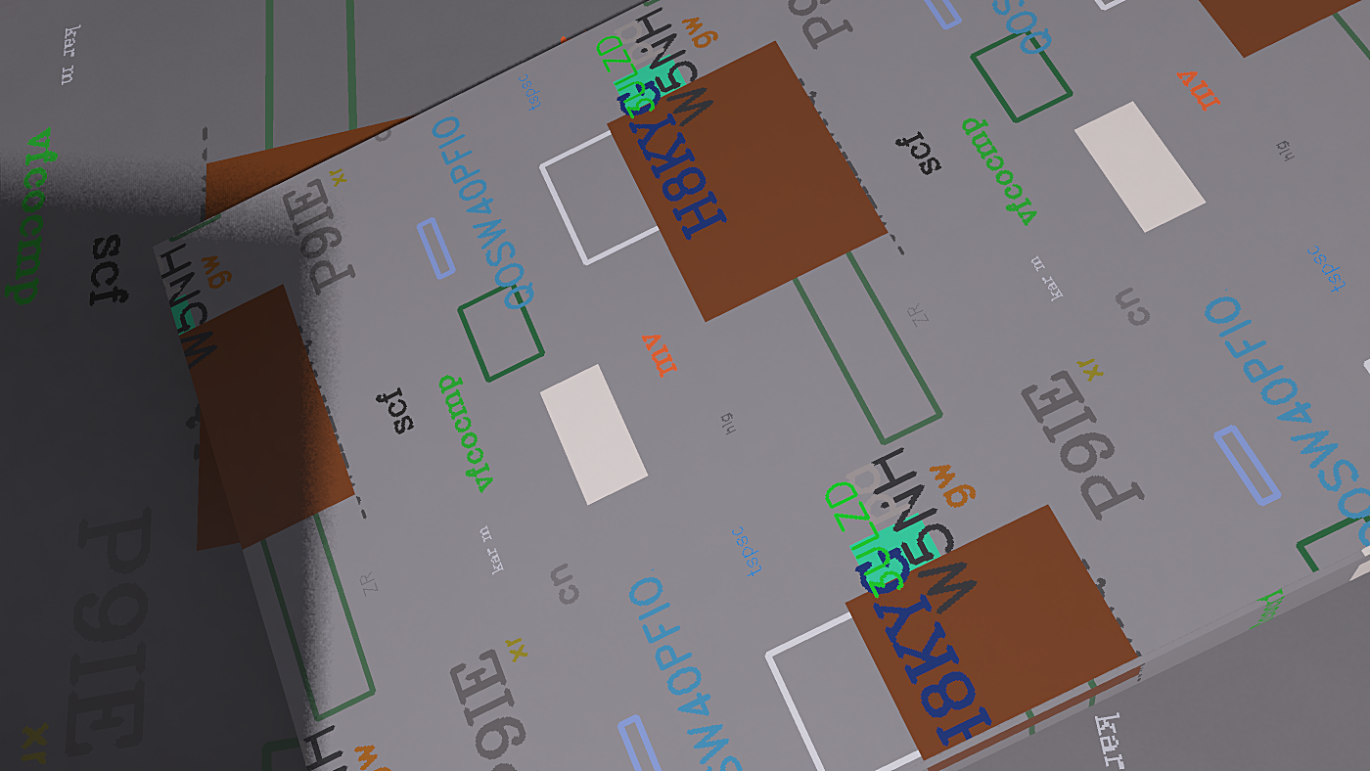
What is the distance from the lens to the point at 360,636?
255 millimetres

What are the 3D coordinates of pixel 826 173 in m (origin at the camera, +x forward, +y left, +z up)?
(0.271, -0.026, 0.038)

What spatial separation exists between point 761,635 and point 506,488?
0.172 ft

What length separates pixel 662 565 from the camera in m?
0.248

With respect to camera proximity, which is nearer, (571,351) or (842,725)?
(842,725)

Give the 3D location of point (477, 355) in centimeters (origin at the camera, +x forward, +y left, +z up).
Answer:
(27.2, 3.8, 0.5)

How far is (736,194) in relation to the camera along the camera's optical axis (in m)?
0.274

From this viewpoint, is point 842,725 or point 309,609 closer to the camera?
point 842,725

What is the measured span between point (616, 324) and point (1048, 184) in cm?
7.9

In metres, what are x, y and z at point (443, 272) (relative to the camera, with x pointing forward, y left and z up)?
(0.280, 0.045, 0.021)

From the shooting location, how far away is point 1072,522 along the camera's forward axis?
0.236 metres

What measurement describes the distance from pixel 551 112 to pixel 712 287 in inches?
2.06

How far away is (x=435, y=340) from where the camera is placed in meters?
0.275

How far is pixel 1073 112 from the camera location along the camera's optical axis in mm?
265

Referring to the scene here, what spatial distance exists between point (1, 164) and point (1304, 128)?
0.887 feet

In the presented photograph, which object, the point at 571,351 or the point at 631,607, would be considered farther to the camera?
the point at 571,351

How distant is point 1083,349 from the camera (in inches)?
9.73

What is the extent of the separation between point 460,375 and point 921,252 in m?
0.085

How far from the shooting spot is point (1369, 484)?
0.229 metres

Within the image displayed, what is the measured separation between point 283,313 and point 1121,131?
0.516 ft

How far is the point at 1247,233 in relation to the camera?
0.818 ft
